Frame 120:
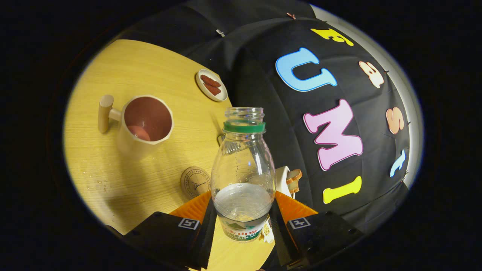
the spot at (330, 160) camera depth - 53.0 cm
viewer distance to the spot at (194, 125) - 36.5 cm
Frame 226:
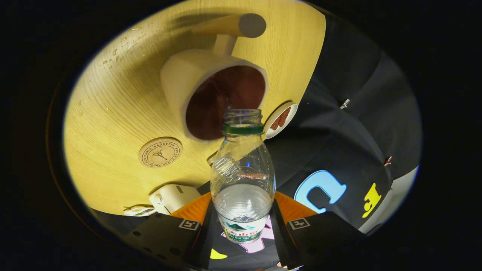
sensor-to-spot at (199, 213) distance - 8.2 cm
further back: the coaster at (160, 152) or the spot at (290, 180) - The spot at (290, 180)
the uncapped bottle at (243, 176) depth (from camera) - 8.6 cm
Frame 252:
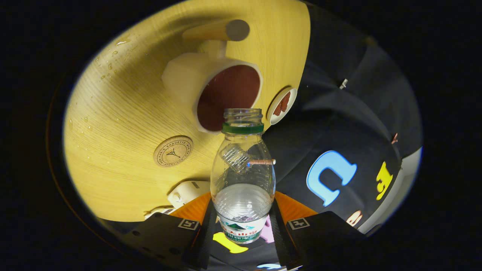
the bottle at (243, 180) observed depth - 8.6 cm
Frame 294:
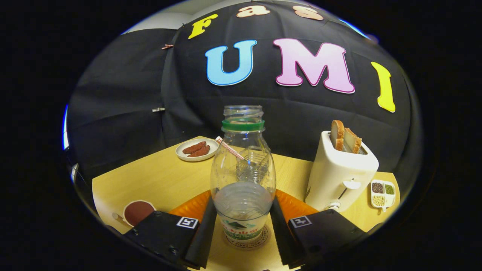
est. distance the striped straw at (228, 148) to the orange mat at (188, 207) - 7.6 cm
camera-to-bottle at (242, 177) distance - 8.7 cm
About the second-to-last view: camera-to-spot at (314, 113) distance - 68.5 cm
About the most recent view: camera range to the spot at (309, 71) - 37.2 cm
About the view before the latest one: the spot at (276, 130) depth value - 69.2 cm
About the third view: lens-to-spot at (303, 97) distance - 73.2 cm
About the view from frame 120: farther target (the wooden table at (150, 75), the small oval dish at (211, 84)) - The small oval dish
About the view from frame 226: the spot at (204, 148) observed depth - 33.1 cm
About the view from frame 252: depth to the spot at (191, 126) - 25.1 cm
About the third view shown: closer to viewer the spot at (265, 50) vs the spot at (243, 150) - The spot at (243, 150)
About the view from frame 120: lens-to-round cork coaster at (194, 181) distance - 25.5 cm
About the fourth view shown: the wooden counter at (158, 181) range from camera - 31.9 cm
